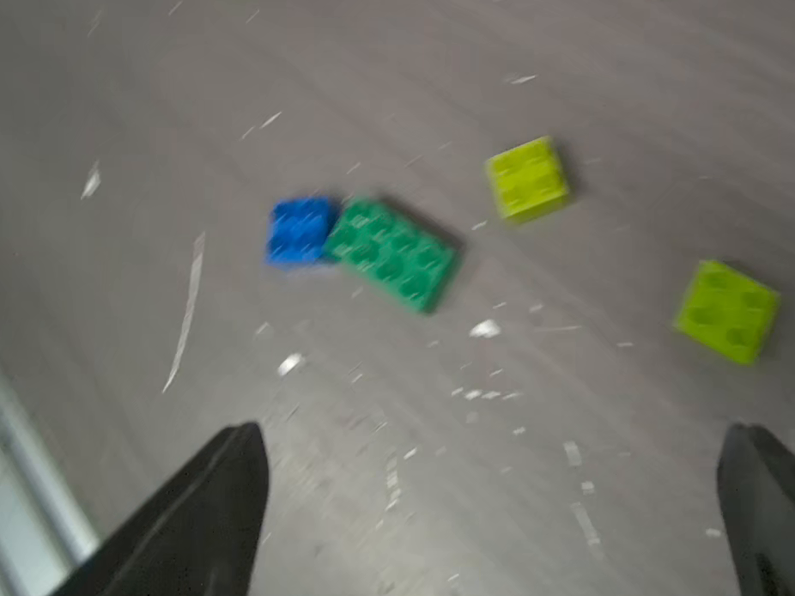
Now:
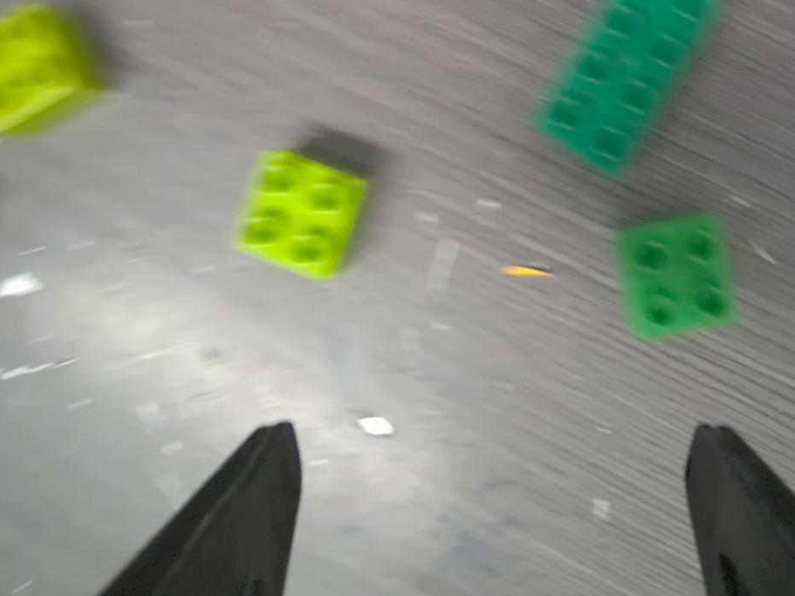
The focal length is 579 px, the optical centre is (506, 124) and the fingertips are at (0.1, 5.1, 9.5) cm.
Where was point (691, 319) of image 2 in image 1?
out of view
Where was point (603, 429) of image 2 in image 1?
out of view
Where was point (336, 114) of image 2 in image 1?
[739, 247]
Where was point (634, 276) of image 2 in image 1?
out of view
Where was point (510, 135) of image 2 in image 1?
out of view
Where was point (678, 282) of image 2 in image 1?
out of view
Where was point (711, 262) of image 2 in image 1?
out of view
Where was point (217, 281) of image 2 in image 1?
[636, 356]
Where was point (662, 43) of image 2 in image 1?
out of view
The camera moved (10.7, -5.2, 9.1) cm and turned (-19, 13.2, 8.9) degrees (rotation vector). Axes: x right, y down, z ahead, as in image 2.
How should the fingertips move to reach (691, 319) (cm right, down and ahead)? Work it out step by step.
Match in image 1: out of view, so can't triangulate
Estimated depth ≈ 18.1 cm
Right of the camera ≈ 5.8 cm
Down from the camera ≈ 5.7 cm
Offset = (right, down, depth) - fingertips = (5.8, 5.7, 18.1) - (0.1, 5.1, 9.5) = (5.7, 0.6, 8.6) cm
Between the fingers? no
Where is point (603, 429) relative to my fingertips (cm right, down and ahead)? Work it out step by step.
Match in image 1: out of view, so can't triangulate
Estimated depth ≈ 19.9 cm
Right of the camera ≈ 3.3 cm
Down from the camera ≈ 9.8 cm
Offset = (right, down, depth) - fingertips = (3.3, 9.8, 19.9) - (0.1, 5.1, 9.5) = (3.2, 4.7, 10.4) cm
Between the fingers? no
